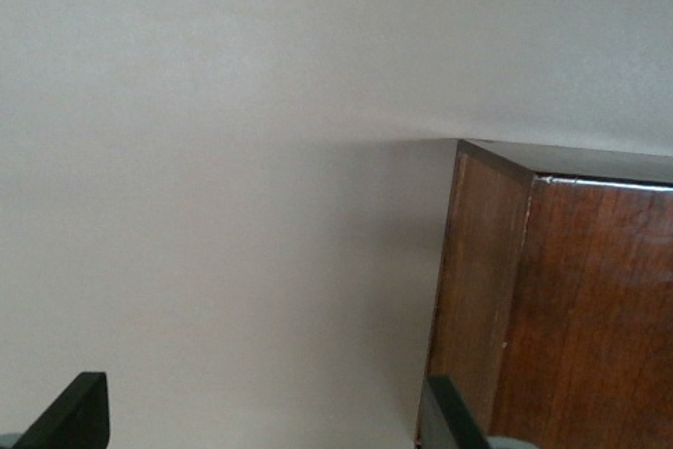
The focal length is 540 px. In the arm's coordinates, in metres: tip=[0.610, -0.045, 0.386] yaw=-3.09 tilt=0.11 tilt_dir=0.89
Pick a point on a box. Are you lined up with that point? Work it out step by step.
Box: at (599, 335)
Going straight down, the gripper lands at: (317, 195)
Error right in the image ≈ 0.187 m
Error up in the image ≈ -0.058 m
Image right, in the arm's axes = (cos(yaw), sin(yaw)) = (cos(-3.09), sin(-3.09)) = (-0.999, -0.052)
Image up, in the arm's axes = (-sin(yaw), cos(yaw)) = (0.052, -0.999)
Move = error right × image right + error up × image up = 0.187 × (-0.999, -0.052) + (-0.058) × (0.052, -0.999) = (-0.190, 0.048) m
Goal = tip + move = (0.610, -0.045) + (-0.190, 0.048) = (0.420, 0.003) m
Distance to move = √((-0.190)² + 0.048²) = 0.196 m
Lined up (within 0.02 m)? 0.196 ≥ 0.02, so no
